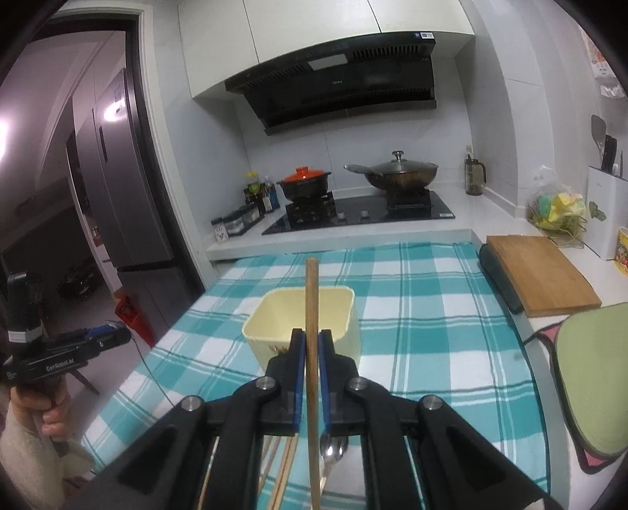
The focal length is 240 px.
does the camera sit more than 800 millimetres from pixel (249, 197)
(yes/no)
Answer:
yes
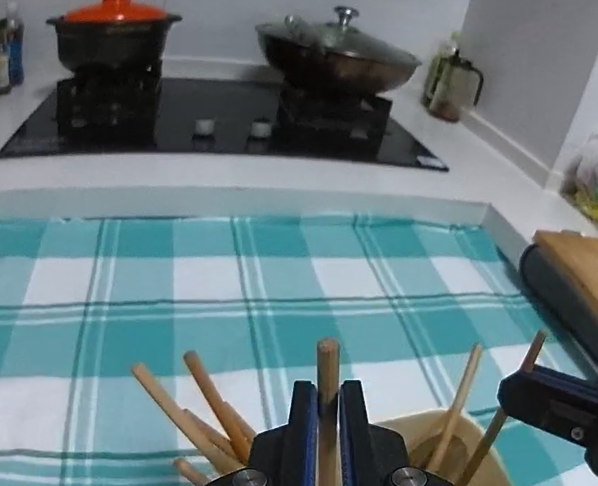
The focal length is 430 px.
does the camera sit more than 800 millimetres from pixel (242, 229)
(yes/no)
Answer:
no
